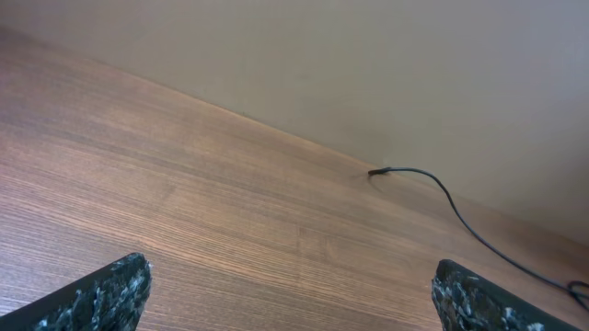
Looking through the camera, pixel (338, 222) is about 430 mm away.
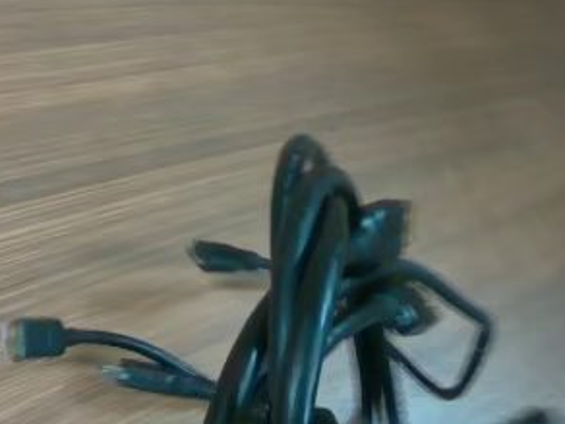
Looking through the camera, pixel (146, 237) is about 318 mm away.
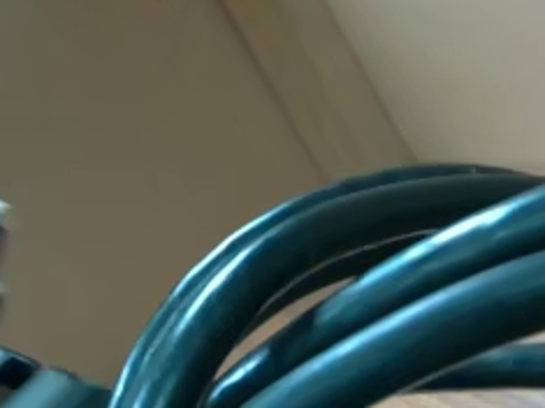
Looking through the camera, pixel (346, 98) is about 942 mm away.
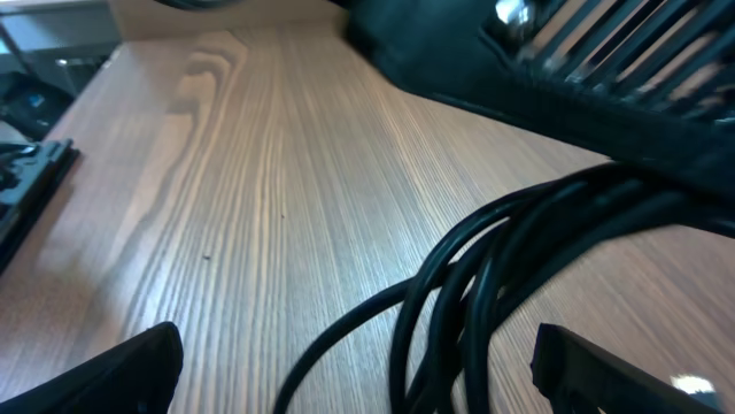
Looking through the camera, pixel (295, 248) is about 303 mm away.
